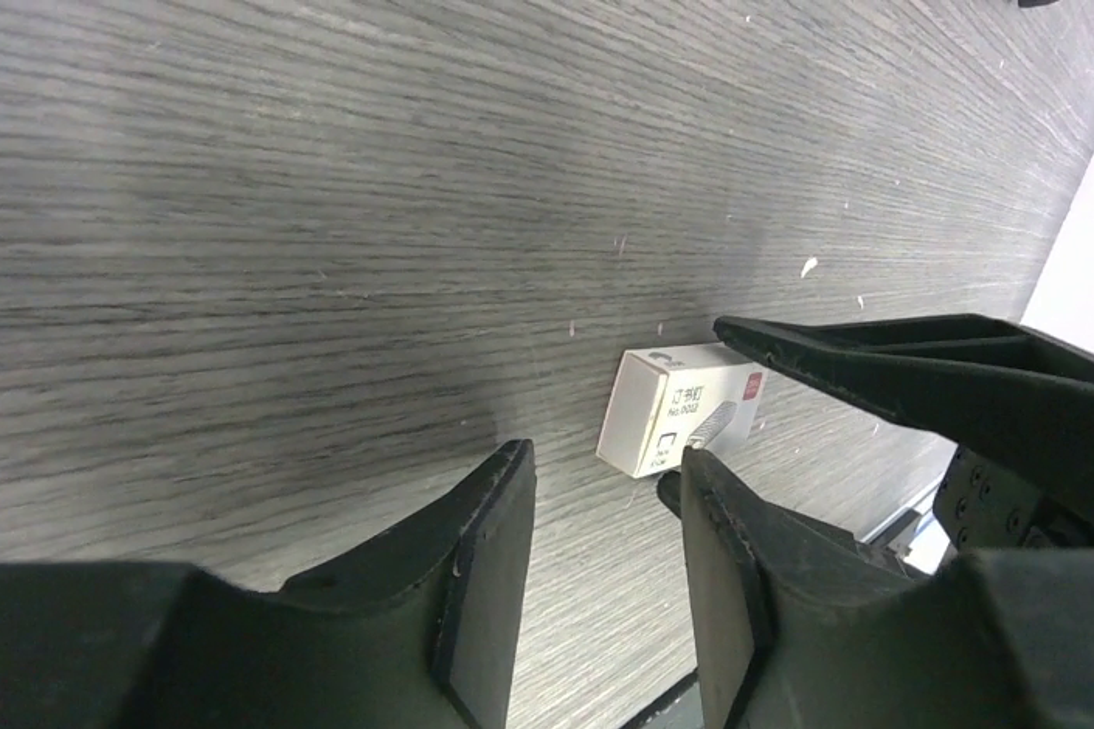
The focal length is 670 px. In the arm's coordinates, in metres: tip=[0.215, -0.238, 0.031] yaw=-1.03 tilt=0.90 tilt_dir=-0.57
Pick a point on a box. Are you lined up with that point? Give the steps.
Box: at (686, 391)
Going straight down, the gripper lands at: (544, 425)
Offset right in the picture ~ 0.034 m
Offset up in the picture ~ 0.001 m
Picture right, in the arm's axes = (cos(yaw), sin(yaw)) = (cos(-1.03), sin(-1.03)) = (0.515, -0.857)
Picture up, in the arm's axes = (-sin(yaw), cos(yaw)) = (0.857, 0.515)
Move = offset right * picture right + offset up * picture up = 0.034 * (0.515, -0.857) + 0.001 * (0.857, 0.515) = (0.018, -0.029) m
Goal = tip + move = (0.215, -0.238) + (0.018, -0.029) = (0.233, -0.267) m
Length of the move = sqrt(0.018**2 + (-0.029)**2) = 0.034 m
Lined up (within 0.02 m)? 0.034 >= 0.02, so no
